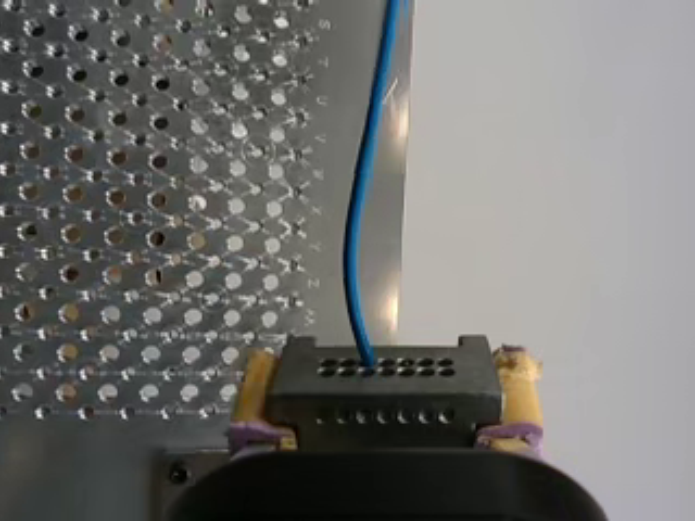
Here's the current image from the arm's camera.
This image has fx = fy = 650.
- point <16, 68> distance from viewpoint: 13.3 inches.
- point <680, 259> range from camera: 43.2 inches.
- point <320, 200> observed depth: 14.5 inches.
- point <626, 302> or point <16, 255> nearer camera: Point <16, 255>.
- point <148, 376> depth from viewpoint: 13.8 inches.
- point <205, 66> depth value: 14.0 inches.
